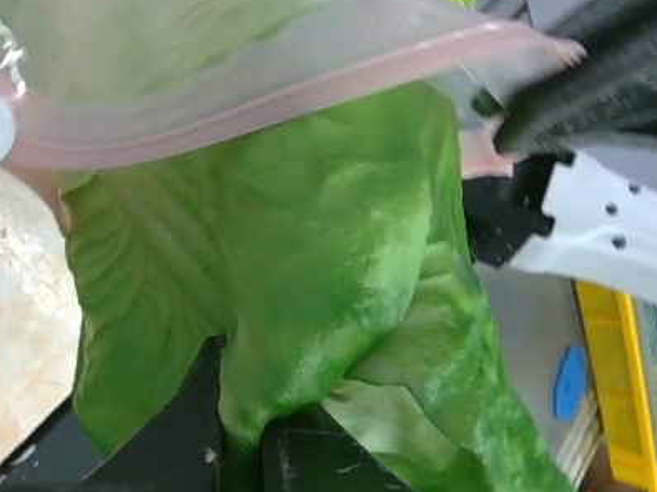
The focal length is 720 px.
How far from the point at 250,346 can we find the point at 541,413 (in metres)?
0.779

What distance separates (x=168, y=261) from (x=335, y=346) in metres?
0.042

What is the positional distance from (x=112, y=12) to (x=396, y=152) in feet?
0.208

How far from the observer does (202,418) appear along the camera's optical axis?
0.317 ft

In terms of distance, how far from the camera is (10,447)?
1.161ft

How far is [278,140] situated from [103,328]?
56mm

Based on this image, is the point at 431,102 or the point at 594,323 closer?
the point at 431,102

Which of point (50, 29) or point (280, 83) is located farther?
point (50, 29)

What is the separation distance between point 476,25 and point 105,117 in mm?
64

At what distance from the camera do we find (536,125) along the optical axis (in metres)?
0.130

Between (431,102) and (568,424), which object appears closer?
(431,102)

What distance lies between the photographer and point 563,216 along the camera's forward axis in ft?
1.385

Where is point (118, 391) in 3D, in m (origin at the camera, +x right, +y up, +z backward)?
(-0.040, -0.028, -0.132)

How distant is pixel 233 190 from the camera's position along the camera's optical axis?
108 mm

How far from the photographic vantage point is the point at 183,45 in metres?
0.121

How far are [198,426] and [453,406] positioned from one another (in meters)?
0.042

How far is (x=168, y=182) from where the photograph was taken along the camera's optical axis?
122 millimetres

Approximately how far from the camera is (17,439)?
356 millimetres

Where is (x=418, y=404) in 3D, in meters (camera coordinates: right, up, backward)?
(0.014, -0.025, -0.113)

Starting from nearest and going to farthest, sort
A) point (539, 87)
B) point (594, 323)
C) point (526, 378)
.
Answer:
point (539, 87)
point (526, 378)
point (594, 323)

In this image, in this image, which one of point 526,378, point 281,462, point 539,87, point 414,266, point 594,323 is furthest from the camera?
point 594,323

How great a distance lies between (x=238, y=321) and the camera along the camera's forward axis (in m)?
0.102

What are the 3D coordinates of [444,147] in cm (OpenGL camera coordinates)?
(1.8, 1.6, -11.9)
